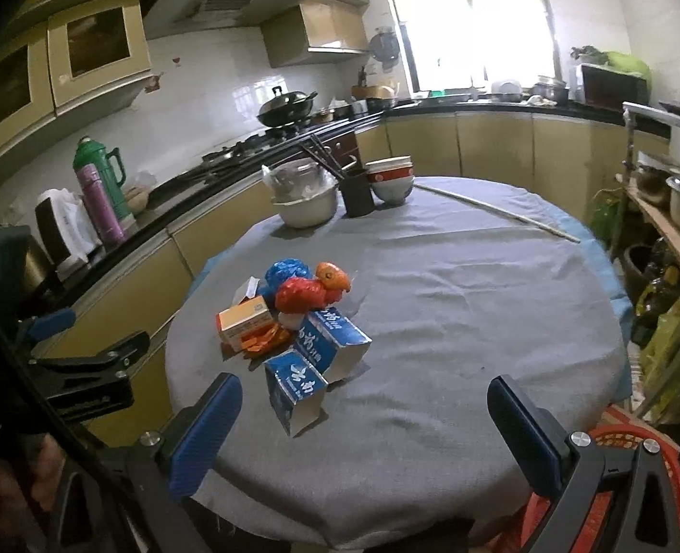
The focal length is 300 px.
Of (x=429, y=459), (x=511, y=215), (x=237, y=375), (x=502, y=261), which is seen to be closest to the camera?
(x=429, y=459)

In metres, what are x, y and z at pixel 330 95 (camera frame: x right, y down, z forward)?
(-0.095, -1.419, 2.009)

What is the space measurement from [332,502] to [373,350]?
0.192 m

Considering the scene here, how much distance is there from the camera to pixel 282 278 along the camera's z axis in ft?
1.469

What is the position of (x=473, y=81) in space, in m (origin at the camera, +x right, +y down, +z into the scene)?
(0.854, -1.311, 1.507)

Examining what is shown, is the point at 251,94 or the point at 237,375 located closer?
the point at 237,375

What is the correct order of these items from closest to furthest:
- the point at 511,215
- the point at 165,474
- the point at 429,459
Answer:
the point at 165,474, the point at 429,459, the point at 511,215

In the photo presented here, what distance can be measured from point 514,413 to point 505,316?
30.3 centimetres

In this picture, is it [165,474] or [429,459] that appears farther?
[429,459]

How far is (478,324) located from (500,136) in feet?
4.617

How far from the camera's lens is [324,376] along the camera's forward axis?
31.5 cm

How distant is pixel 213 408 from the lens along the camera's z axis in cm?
9.0

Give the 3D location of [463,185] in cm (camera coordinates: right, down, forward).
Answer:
(33.5, -25.5, 74.0)

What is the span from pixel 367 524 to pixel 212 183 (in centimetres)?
86.2

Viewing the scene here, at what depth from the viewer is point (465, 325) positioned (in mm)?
349

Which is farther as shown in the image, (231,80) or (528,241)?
(231,80)

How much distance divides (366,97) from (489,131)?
3.080ft

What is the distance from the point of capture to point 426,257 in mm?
497

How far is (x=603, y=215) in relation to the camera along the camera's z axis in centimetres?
107.8

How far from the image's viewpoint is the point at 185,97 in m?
1.113

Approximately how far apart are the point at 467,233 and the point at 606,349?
0.346m

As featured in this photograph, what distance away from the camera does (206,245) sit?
811 mm

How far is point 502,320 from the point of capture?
0.336 m
